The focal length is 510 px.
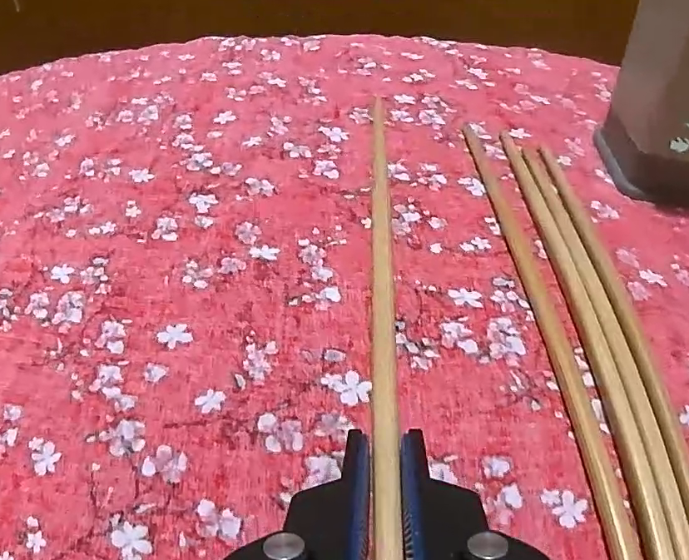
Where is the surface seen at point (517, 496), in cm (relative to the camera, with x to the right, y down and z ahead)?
(4.4, 5.5, 11.8)

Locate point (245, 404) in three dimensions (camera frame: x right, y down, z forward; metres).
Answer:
(-0.028, 0.034, 0.137)

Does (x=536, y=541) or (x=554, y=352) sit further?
(x=554, y=352)

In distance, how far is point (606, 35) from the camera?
119.1 centimetres

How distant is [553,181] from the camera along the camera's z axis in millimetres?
208

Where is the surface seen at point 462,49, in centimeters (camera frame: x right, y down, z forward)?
(7.3, -15.0, 30.3)

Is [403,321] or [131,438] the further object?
[403,321]

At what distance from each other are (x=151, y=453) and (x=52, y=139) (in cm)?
19.8

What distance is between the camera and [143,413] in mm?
135

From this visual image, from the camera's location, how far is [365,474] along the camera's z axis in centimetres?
10.1

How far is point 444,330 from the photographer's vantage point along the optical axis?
0.154 m

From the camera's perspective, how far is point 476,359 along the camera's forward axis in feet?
0.481

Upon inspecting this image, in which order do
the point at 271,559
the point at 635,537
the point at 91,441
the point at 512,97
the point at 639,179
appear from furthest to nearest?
the point at 512,97 > the point at 639,179 > the point at 91,441 > the point at 635,537 > the point at 271,559

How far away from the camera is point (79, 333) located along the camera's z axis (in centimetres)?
15.4

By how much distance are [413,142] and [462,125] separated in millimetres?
30

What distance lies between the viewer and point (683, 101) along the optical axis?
6.59 inches

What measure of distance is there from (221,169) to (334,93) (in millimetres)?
81

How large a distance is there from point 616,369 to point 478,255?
0.204ft

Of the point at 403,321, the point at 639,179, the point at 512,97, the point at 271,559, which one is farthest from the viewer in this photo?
the point at 512,97

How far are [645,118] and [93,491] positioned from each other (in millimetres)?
242

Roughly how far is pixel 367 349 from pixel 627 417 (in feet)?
0.262

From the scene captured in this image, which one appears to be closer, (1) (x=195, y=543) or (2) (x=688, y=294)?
(1) (x=195, y=543)

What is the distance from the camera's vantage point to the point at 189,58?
296mm
